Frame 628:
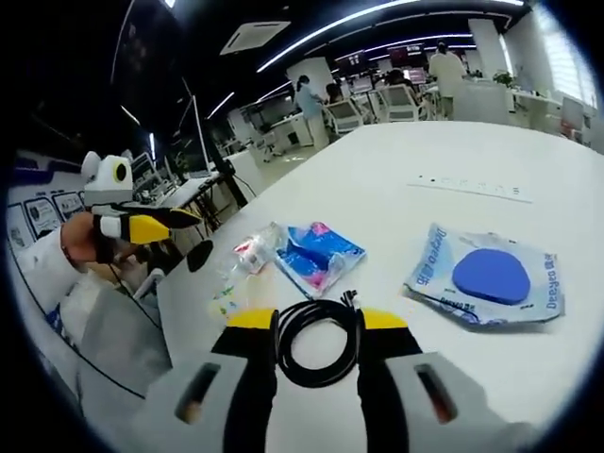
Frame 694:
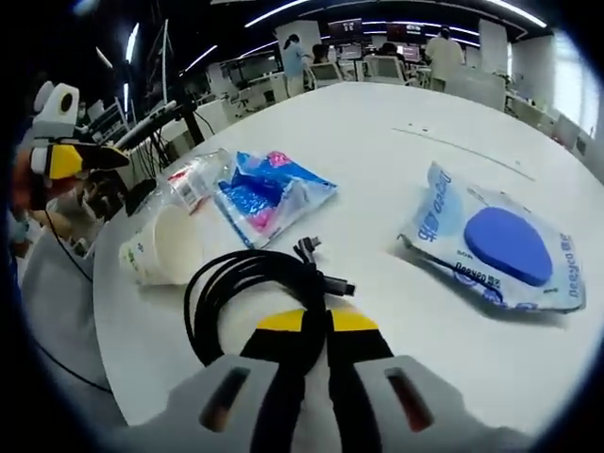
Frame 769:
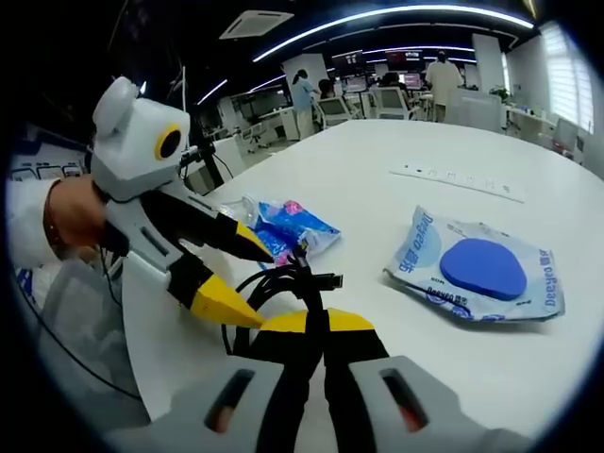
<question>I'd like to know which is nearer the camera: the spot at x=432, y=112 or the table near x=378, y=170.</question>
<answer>The table near x=378, y=170.</answer>
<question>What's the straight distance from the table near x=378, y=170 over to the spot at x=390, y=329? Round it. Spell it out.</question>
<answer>Thirteen inches.</answer>
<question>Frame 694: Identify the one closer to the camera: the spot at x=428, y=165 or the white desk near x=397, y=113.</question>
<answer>The spot at x=428, y=165.</answer>
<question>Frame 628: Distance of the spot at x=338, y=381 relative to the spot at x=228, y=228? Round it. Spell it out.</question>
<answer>Nineteen inches.</answer>
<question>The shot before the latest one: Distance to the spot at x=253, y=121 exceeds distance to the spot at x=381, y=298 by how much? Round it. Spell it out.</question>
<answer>Fifteen inches.</answer>
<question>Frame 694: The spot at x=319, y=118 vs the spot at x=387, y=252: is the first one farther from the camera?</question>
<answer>Yes.</answer>
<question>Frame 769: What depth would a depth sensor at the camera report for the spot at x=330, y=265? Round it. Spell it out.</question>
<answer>Nine inches.</answer>
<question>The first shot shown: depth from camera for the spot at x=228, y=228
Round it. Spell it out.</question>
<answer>Twenty-one inches.</answer>
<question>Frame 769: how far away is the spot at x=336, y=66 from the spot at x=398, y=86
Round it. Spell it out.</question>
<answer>Fifty-eight inches.</answer>
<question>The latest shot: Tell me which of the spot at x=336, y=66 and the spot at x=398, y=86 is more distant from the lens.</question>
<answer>The spot at x=336, y=66.</answer>
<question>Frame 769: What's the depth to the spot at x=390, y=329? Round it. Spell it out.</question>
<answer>Six inches.</answer>
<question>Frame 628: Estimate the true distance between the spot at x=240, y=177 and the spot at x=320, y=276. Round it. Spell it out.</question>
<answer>Seventy-three inches.</answer>
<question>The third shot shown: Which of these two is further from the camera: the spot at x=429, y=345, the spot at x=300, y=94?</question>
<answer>The spot at x=300, y=94.</answer>
